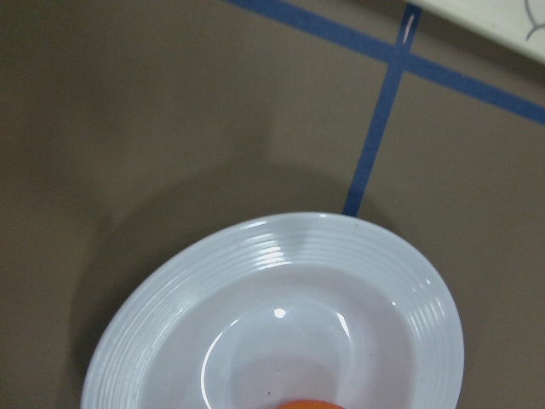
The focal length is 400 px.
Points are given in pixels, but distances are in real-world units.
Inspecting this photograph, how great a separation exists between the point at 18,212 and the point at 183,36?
121 millimetres

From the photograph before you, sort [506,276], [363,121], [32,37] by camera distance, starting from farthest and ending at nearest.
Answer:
[506,276] > [363,121] > [32,37]

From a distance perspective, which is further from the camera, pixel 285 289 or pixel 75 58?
pixel 285 289

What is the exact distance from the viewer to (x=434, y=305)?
23.0 centimetres

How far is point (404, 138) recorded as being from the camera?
238 millimetres

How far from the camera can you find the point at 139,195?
0.210m

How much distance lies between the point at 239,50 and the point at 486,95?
154 millimetres

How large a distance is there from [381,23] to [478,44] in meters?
0.064

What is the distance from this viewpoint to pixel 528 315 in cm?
29.2

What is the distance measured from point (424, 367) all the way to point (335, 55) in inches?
7.48

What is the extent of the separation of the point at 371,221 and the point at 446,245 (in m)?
0.058

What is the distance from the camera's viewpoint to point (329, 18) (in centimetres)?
21.2

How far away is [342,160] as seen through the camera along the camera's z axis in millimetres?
232

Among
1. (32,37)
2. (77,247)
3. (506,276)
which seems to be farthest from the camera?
(506,276)

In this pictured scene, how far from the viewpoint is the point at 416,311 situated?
22.9cm

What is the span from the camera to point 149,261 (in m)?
0.218

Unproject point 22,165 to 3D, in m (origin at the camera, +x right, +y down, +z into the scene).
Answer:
(-0.123, -0.020, 0.194)

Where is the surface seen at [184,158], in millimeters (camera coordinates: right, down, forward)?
(-47, -26, 211)

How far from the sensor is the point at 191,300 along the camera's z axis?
0.197 metres

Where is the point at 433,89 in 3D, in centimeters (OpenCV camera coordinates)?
(9.5, -7.0, 23.5)

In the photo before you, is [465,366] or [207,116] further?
[465,366]

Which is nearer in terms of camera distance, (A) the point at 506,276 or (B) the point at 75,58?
(B) the point at 75,58

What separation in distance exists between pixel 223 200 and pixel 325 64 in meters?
0.094
